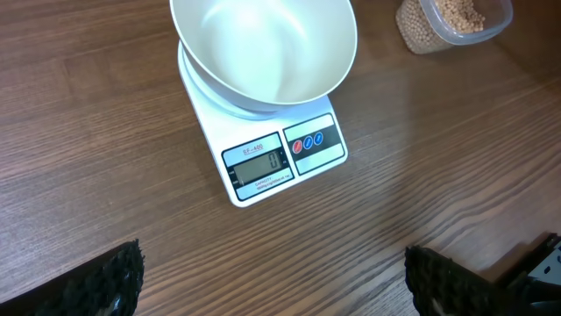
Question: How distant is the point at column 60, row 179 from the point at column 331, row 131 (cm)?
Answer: I'd say 27.8 cm.

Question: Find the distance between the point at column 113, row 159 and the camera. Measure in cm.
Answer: Around 27.4 cm.

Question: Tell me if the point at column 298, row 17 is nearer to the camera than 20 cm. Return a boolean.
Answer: false

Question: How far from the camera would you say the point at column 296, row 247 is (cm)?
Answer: Roughly 31.8 cm from the viewpoint.

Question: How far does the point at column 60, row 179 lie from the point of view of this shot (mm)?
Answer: Roughly 257 mm from the viewpoint.

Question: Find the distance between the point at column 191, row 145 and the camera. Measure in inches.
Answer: Its depth is about 11.8 in.

